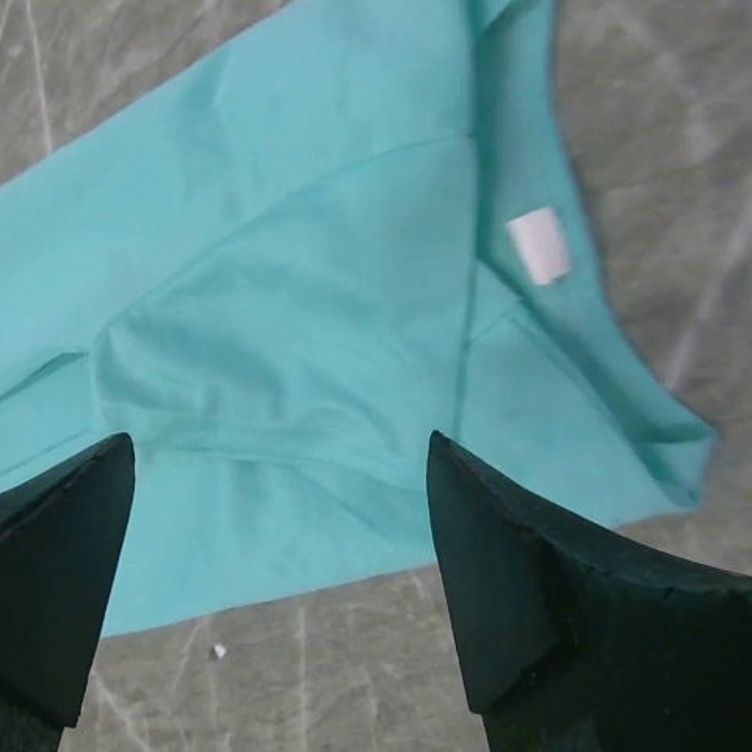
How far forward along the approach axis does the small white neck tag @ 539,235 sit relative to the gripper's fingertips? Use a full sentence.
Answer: The along-axis distance from the fingertips to the small white neck tag @ 539,235 works out to 10.2 centimeters.
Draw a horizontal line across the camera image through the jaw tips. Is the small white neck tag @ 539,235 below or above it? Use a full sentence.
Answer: The small white neck tag @ 539,235 appears above the jaw tips in the camera image.
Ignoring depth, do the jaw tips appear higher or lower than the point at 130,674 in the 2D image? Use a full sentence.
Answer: In the 2D image, the jaw tips appear higher than the point at 130,674.
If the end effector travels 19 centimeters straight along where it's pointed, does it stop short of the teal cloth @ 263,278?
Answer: no
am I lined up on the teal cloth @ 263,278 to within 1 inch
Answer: no
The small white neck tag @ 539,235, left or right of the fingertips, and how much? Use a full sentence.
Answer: The side-to-side move that centers the gripper on the small white neck tag @ 539,235 is 9.3 centimeters to the right.
